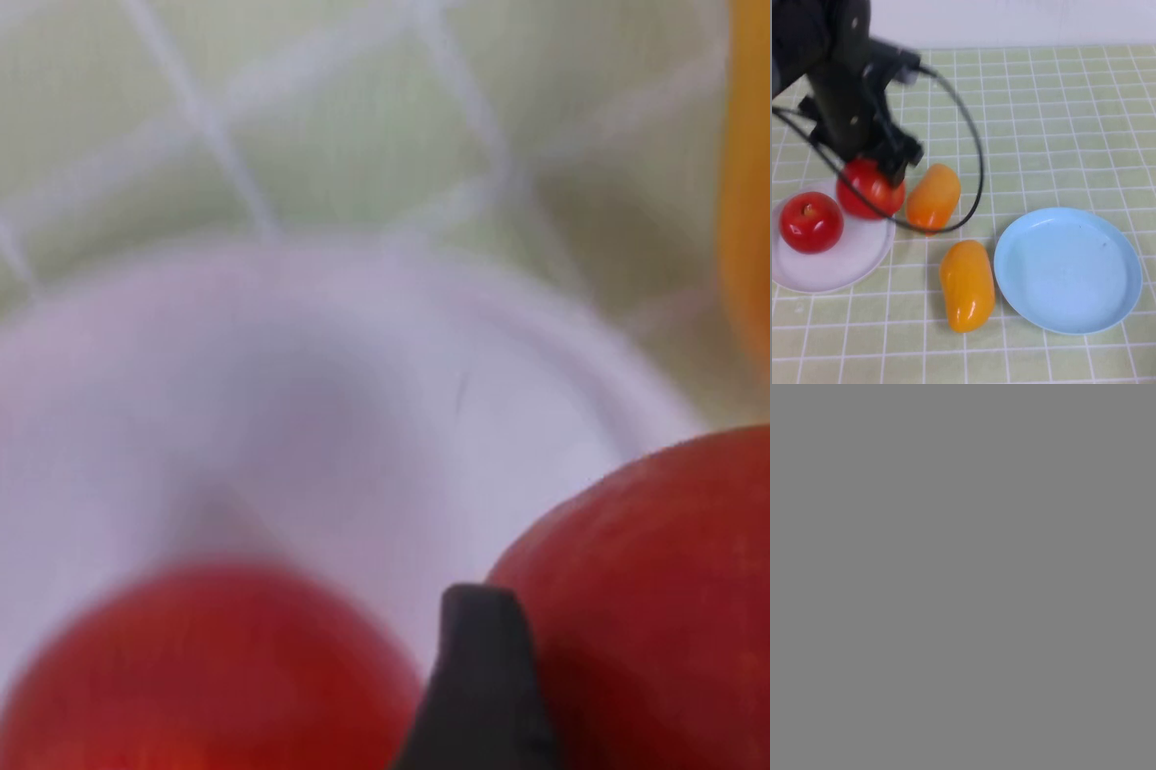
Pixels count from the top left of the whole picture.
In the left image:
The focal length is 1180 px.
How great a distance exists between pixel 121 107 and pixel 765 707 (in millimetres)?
195

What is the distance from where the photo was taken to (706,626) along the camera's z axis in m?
0.094

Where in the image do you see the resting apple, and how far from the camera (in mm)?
[198,731], 193 mm

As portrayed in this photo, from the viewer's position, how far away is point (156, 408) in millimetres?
245

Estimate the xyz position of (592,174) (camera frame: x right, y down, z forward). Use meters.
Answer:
(0.041, -0.042, 0.238)

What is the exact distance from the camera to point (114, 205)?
0.247 m

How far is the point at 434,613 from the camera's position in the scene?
0.247 m

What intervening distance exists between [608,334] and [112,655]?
0.108m

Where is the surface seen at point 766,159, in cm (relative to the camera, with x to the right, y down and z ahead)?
(7.0, -4.2, 22.2)

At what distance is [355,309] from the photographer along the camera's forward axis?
0.783 feet

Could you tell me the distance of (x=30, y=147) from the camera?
9.74 inches

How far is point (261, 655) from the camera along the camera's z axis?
0.658 ft

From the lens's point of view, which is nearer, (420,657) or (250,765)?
(250,765)

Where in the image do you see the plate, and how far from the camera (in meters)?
[268, 396], 0.244 meters

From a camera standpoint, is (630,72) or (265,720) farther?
(630,72)

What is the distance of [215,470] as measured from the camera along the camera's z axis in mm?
247

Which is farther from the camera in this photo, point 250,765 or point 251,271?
point 251,271

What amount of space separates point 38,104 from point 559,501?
134 millimetres

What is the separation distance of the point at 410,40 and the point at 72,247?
3.20 inches
